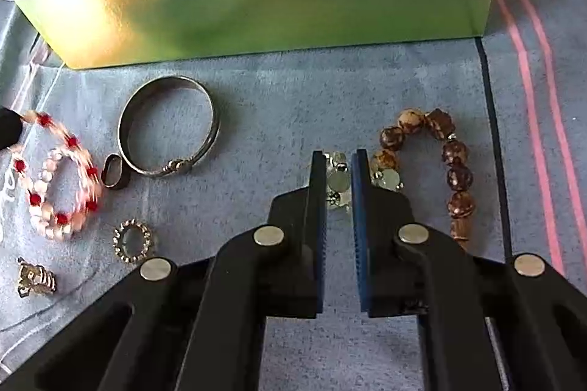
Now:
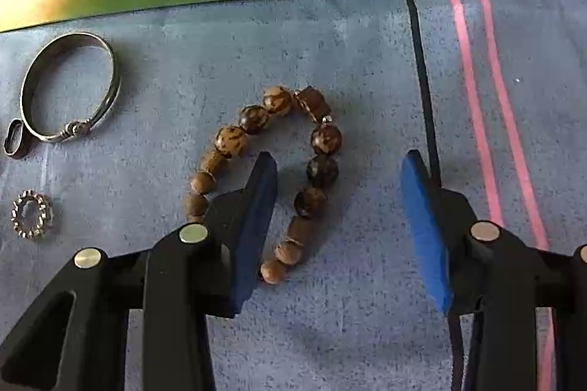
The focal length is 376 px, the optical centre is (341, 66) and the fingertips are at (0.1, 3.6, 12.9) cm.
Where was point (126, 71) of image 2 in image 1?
[224, 114]
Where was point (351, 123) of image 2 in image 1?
[434, 159]
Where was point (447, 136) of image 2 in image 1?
[514, 171]
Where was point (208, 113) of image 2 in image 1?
[307, 154]
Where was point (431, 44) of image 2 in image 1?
[499, 89]
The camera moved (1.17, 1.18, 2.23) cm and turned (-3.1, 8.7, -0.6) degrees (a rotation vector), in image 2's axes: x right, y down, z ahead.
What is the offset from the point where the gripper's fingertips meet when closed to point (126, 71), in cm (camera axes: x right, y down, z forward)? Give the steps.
Match in image 1: (224, 114)
Lens distortion: too large to triangulate
Depth ≈ 15.4 cm
Right of the camera ≈ -10.0 cm
Down from the camera ≈ 0.2 cm
From the fingertips = (right, down, depth) - fingertips = (-10.0, 0.2, 15.4) - (0.1, 3.6, 12.9) = (-10.1, -3.4, 2.5) cm
Between the fingers? no
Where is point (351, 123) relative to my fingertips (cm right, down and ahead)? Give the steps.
Match in image 1: (434, 159)
Lens distortion: too large to triangulate
Depth ≈ 14.0 cm
Right of the camera = (x - centre x) * depth / focal length = (351 - 341) * 14.0 / 376 = 0.4 cm
Down from the camera = (y - centre y) * depth / focal length = (123 - 66) * 14.0 / 376 = 2.1 cm
From the fingertips = (right, down, depth) - fingertips = (0.4, 2.1, 14.0) - (0.1, 3.6, 12.9) = (0.3, -1.5, 1.1) cm
Between the fingers? maybe
